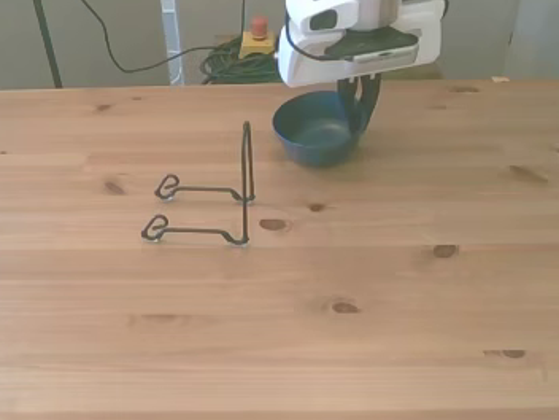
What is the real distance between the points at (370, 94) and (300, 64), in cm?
11.4
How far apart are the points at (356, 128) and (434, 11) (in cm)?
17.8
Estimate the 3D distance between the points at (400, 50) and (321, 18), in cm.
12.4
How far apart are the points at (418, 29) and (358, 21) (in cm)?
9.6
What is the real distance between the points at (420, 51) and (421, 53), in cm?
0.4
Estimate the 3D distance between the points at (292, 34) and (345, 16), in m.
0.064
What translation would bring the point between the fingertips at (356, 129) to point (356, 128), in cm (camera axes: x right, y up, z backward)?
-0.3, 0.2, 1.6
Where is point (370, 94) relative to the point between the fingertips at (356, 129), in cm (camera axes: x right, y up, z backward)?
1.0, 4.4, 4.5
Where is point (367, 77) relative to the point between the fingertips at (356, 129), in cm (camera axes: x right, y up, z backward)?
0.2, 6.4, 6.3
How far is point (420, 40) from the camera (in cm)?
74.1
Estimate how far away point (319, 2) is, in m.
0.690
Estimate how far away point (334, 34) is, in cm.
69.9
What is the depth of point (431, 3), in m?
0.729
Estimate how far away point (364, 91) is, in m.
0.779
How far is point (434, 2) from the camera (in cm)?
72.9
